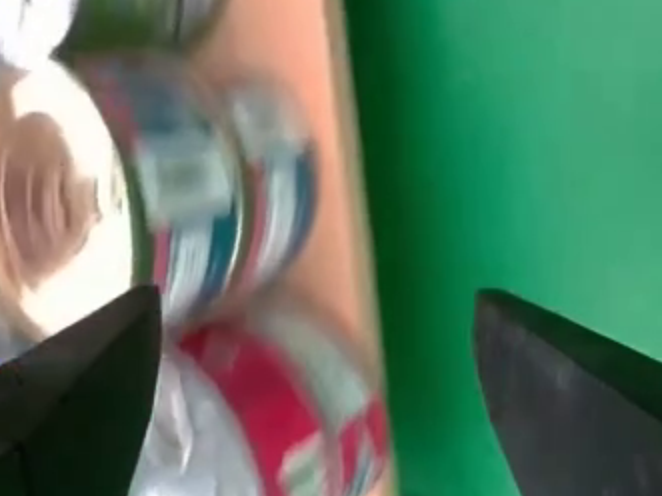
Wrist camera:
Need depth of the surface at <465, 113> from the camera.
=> 23.1 cm.
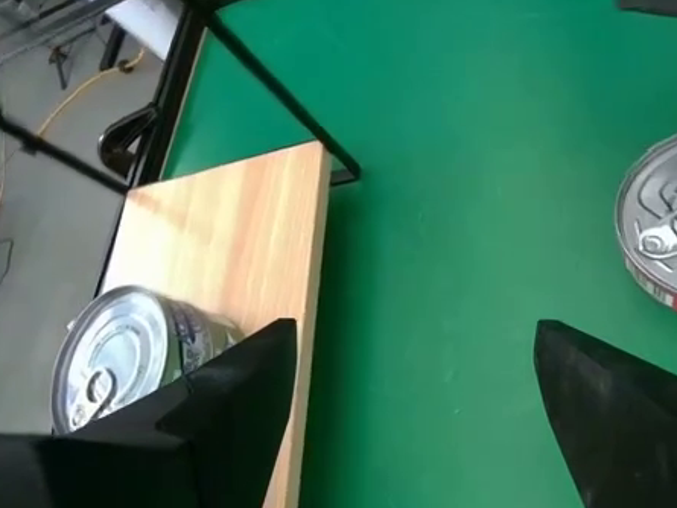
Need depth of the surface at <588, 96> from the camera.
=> 28.5 cm.
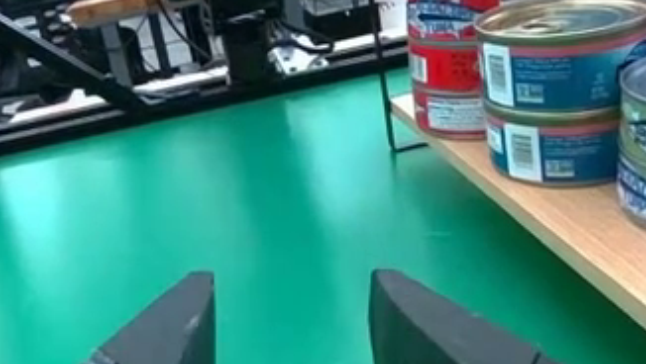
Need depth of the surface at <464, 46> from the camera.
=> 42.5 cm.
